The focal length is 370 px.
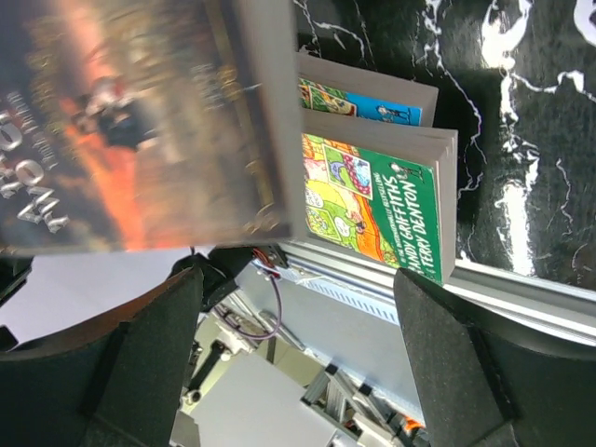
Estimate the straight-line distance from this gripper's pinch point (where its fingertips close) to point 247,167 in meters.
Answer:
0.058

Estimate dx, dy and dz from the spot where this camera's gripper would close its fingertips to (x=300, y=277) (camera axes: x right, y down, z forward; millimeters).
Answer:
(0, 62, 450)

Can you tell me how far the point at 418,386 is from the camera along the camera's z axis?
0.120 metres

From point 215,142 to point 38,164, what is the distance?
104 millimetres

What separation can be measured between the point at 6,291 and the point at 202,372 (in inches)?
54.06

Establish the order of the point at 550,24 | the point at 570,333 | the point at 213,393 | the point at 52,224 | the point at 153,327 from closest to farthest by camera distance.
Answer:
the point at 153,327 < the point at 550,24 < the point at 52,224 < the point at 570,333 < the point at 213,393

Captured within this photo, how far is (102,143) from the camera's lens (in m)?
0.180

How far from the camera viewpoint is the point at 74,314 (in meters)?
0.755

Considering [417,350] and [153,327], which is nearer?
[153,327]

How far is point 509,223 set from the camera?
25.6cm

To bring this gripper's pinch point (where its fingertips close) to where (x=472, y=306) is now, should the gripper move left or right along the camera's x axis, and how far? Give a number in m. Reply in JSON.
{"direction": "right", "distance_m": 0.049}

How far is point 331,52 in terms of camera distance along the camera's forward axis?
249 mm

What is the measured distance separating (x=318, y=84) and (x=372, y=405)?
32.87 inches

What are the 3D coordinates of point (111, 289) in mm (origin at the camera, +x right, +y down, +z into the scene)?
(-421, 136, 800)

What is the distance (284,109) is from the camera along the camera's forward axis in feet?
0.519

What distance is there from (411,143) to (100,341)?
0.182m

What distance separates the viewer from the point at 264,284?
0.793 m

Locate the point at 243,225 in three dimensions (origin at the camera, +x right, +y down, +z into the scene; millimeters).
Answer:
(-30, -1, 189)

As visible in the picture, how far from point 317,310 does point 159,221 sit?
51.9 cm

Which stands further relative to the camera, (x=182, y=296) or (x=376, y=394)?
(x=376, y=394)

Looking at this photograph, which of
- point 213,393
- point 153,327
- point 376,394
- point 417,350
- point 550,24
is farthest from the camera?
point 213,393

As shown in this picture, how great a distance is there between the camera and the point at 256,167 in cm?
17.2

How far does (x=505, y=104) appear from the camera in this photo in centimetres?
20.0

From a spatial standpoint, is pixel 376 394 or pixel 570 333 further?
pixel 376 394

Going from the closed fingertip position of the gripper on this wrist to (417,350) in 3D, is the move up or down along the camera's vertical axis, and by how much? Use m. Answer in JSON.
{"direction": "down", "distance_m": 0.022}

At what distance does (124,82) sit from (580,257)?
0.288 m

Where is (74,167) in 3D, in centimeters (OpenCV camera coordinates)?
(-11.9, -3.2, 19.0)
